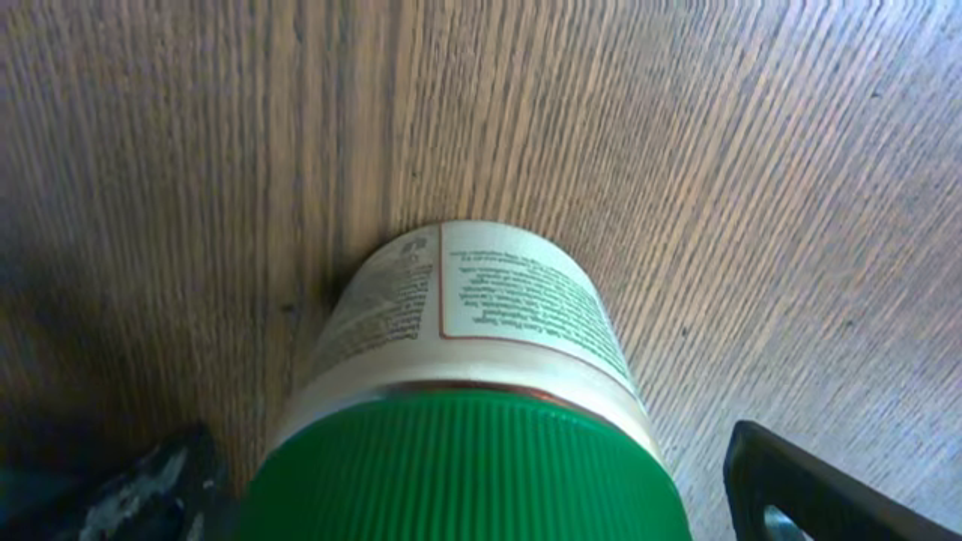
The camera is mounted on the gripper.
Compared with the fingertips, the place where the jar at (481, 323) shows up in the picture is higher.
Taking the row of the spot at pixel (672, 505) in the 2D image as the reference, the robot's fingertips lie above it.
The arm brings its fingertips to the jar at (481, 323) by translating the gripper 0.1 cm to the right, 3.3 cm up and 0.9 cm back.
